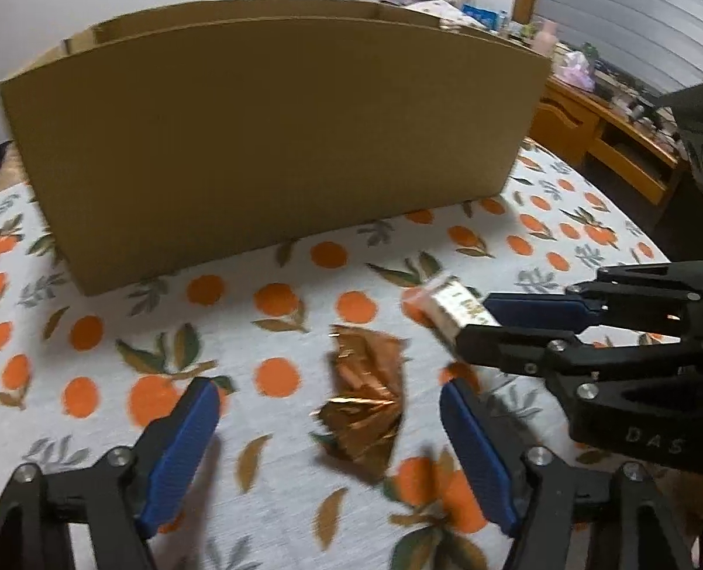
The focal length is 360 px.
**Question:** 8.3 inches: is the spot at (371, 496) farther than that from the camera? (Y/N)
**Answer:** N

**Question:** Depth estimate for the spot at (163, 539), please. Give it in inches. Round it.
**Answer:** Roughly 4 inches

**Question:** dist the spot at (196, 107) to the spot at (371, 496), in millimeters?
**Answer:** Roughly 163 millimeters

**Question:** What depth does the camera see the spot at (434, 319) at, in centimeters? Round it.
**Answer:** Roughly 17 centimeters

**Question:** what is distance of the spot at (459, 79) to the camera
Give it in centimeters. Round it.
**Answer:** Roughly 17 centimeters

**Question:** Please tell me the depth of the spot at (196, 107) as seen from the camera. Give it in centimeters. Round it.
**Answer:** Roughly 12 centimeters

